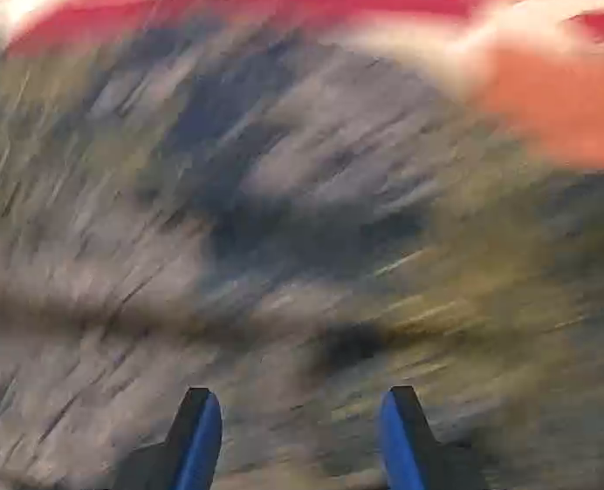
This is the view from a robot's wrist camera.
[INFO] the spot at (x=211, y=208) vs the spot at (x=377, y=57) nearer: the spot at (x=211, y=208)
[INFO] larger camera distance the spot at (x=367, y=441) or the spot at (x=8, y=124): the spot at (x=8, y=124)
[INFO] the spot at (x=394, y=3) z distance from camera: 29cm
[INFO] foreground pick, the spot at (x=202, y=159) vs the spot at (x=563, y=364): the spot at (x=563, y=364)
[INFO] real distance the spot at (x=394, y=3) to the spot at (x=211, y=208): 18cm
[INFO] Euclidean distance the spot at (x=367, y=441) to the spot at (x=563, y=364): 7cm
